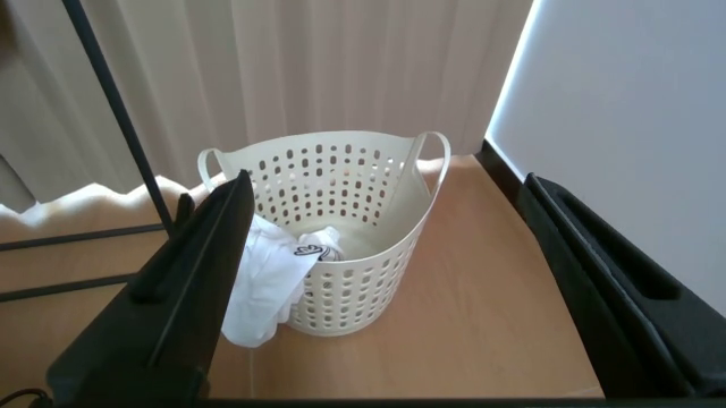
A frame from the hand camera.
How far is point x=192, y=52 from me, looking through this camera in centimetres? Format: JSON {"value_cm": 91.6}
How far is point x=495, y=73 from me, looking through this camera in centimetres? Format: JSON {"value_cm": 112.7}
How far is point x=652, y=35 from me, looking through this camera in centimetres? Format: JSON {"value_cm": 72.7}
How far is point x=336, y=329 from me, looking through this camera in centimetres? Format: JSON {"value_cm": 77.8}
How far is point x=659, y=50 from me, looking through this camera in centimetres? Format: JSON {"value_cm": 71.8}
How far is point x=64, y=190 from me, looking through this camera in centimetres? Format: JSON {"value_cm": 105.2}
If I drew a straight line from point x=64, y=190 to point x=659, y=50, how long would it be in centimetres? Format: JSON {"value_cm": 150.2}
